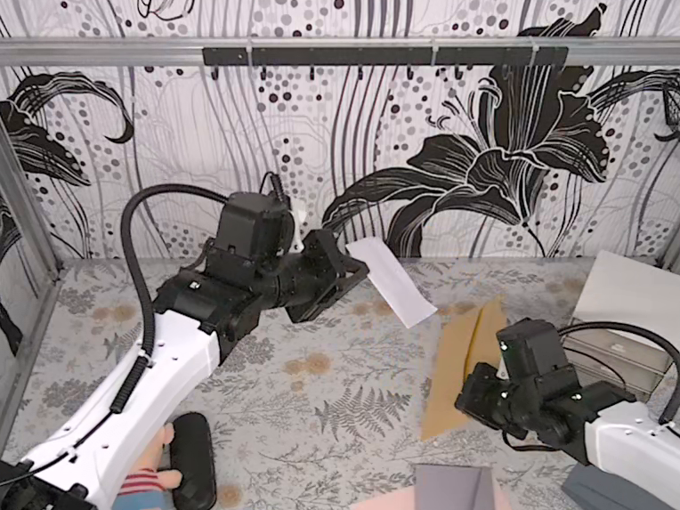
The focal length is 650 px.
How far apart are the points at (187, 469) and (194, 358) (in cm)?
42.3
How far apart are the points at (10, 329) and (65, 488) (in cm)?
78.6
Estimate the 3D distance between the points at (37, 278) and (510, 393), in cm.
91.7
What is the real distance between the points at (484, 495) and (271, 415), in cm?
34.2
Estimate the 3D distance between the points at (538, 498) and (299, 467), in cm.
34.7
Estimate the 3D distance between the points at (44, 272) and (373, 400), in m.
0.688
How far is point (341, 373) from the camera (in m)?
1.080
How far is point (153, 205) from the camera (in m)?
1.173
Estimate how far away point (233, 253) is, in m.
0.614
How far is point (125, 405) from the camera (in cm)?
49.7
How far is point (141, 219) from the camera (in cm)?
119.4
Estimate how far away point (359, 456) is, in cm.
98.0
